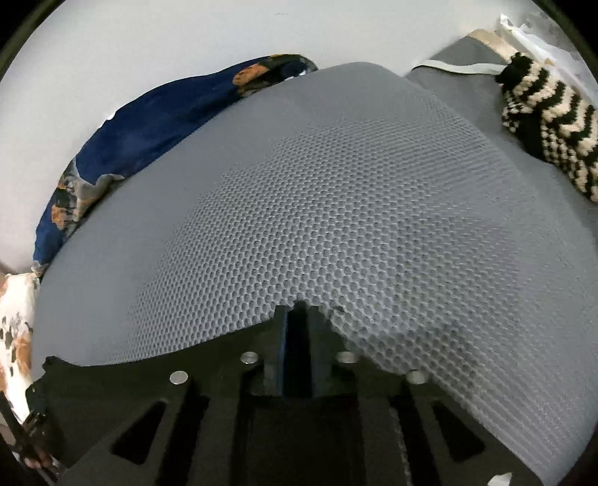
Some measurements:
* **the point at 358,203 distance to camera (millimeters):** 146
* **the point at 232,278 depth (millimeters):** 148
* **est. distance the point at 454,240 to the point at 324,233 (millimeters):** 81
* **depth reading for the point at 454,240 (millimeters):** 112
